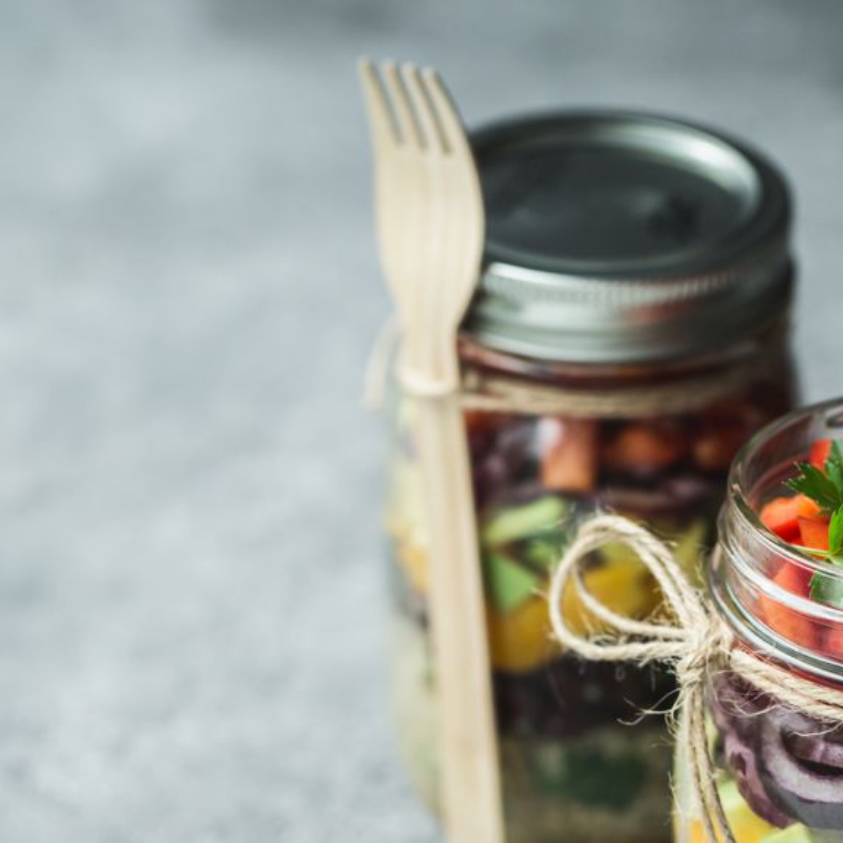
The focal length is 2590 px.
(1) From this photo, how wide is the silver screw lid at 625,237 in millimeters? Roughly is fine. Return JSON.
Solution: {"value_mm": 76}
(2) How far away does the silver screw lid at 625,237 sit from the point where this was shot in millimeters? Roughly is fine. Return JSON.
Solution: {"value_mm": 662}
